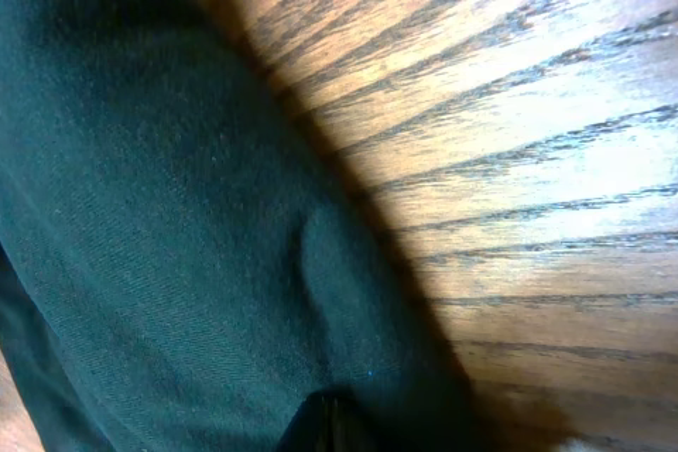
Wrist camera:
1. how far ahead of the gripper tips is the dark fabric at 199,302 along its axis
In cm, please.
2.4 centimetres in the pointing direction.
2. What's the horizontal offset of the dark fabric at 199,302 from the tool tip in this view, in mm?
Looks like 31 millimetres to the left.
